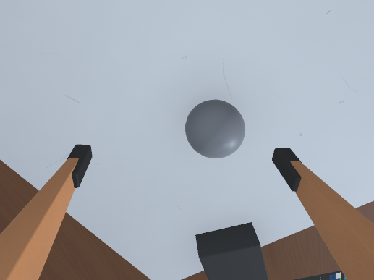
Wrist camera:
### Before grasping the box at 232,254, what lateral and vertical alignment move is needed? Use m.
Right 0.055 metres, down 0.147 metres.

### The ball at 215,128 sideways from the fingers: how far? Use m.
Right 0.022 metres.

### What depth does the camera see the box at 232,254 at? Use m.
Approximately 0.217 metres.

